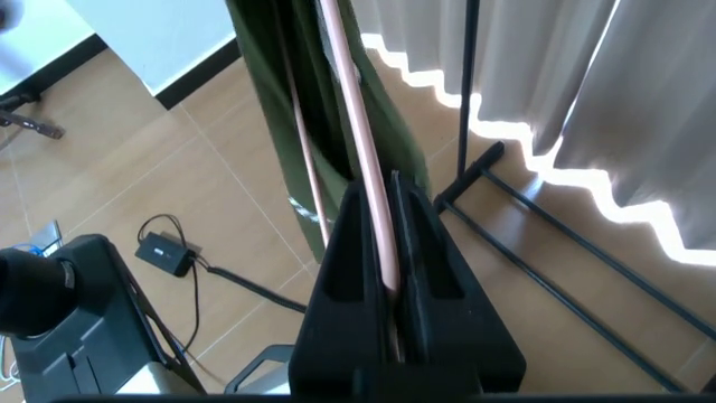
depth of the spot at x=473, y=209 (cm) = 109.2
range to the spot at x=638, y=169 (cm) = 94.6
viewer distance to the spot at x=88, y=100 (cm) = 185.8
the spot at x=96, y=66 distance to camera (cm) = 196.7
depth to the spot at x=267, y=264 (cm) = 118.1
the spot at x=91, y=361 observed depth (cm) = 37.1
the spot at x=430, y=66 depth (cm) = 127.7
